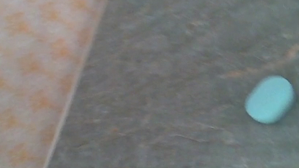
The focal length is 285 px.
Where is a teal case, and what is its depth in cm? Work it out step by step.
Pixel: (270, 99)
Endpoints: (252, 118), (289, 81)
Span in pixels = √((289 - 252)² + (118 - 81)²) = 52 px
True span ≈ 6.0 cm
Depth = focal length · true span / span in pixels = 285 · 6.0 / 52 = 32.9 cm
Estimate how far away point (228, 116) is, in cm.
39.8
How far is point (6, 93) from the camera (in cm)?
65.8
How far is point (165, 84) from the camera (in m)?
0.494
